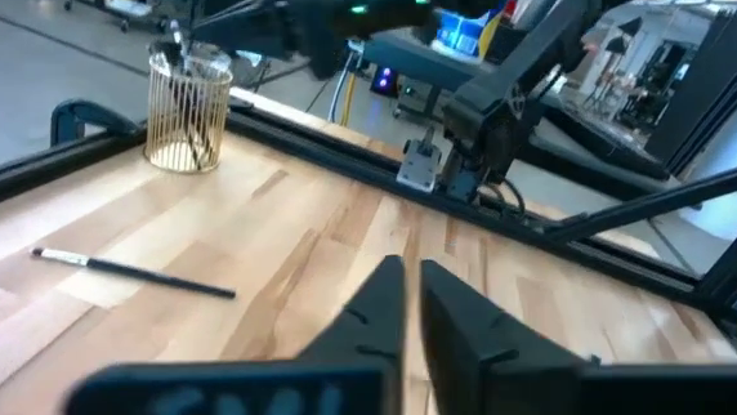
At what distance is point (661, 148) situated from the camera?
338.0 centimetres

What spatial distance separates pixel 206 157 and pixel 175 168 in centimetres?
3.3

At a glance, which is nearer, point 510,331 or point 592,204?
point 510,331

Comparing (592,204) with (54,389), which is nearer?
(54,389)

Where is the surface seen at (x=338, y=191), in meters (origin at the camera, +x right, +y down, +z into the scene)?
(-0.037, -0.020, 0.514)

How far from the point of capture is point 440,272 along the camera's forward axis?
3.72 inches

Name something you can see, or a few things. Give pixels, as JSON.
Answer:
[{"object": "gold wire cup", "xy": [188, 102]}]

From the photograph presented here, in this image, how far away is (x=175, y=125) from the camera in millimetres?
432

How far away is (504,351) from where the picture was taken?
61 mm

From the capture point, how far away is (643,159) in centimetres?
79.7

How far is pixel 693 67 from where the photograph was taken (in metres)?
3.253

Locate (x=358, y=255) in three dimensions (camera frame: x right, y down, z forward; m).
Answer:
(-0.009, 0.048, 0.413)

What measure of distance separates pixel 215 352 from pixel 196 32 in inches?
9.87

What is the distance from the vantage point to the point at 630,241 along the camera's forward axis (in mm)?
614

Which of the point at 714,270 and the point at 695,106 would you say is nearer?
the point at 714,270

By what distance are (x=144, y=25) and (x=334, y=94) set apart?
3406 millimetres

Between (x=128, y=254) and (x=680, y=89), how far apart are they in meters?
4.186

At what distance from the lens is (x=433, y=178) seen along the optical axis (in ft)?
1.839
